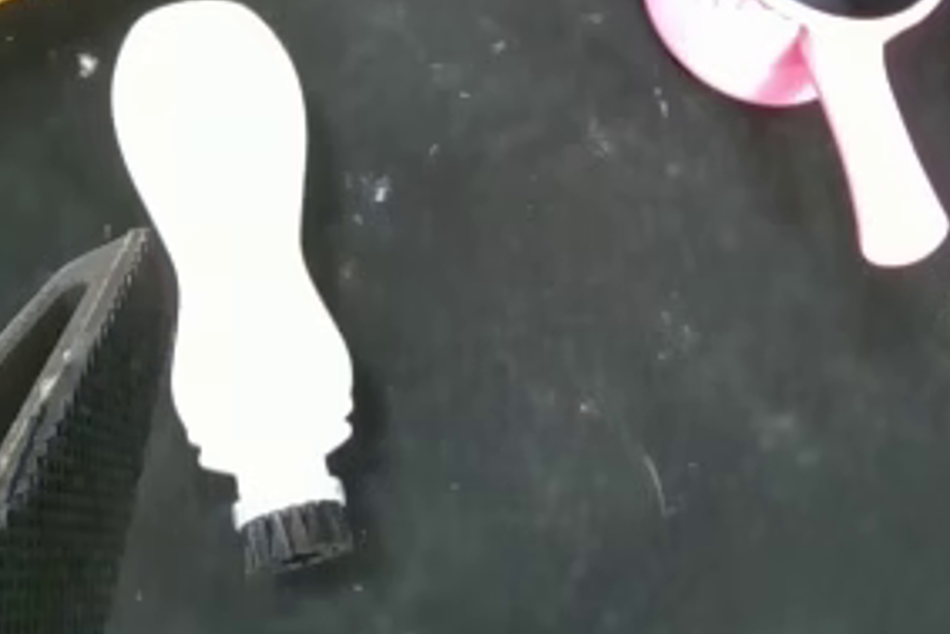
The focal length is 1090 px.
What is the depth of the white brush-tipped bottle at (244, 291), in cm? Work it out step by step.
True span ≈ 14.6 cm
Opposite edges: (187, 5), (299, 564)
Span in pixels = √((299 − 187)² + (564 − 5)²) = 570 px
Distance = focal length × true span ÷ span in pixels = 1090 × 14.6 ÷ 570 = 27.9 cm
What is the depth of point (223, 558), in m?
0.271
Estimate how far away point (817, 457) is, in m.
0.318
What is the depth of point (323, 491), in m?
0.255
